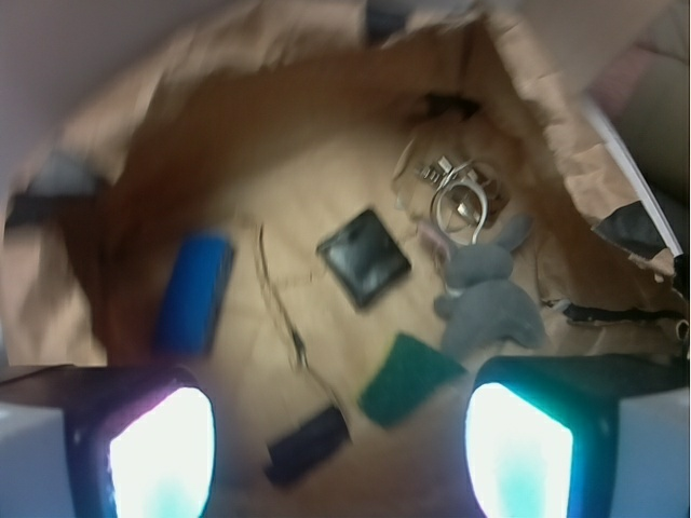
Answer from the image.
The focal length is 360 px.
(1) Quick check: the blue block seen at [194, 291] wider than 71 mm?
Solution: no
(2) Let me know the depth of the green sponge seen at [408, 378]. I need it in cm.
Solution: 19.8
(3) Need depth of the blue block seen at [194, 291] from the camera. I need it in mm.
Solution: 210
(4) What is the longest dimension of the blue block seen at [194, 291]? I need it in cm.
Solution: 7.6
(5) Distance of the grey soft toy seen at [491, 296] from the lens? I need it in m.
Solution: 0.192
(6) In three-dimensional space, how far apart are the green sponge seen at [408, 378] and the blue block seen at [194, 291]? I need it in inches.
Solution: 5.2
